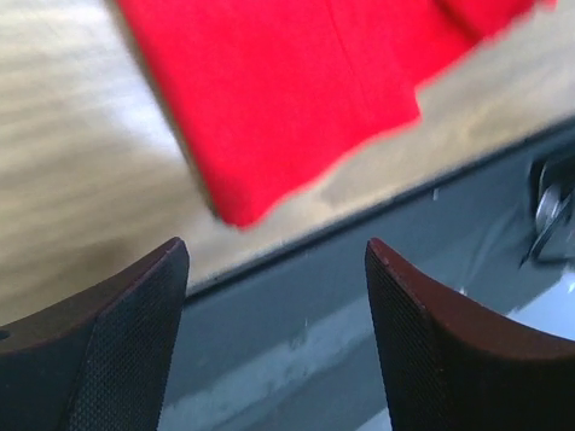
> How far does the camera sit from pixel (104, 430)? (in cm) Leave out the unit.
9.1
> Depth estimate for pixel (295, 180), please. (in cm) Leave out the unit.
20.0
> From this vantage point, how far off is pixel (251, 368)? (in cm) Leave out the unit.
22.1
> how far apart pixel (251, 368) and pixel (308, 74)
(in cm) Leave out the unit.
13.4
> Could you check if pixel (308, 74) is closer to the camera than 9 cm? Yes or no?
no
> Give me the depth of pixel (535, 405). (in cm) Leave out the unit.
5.1
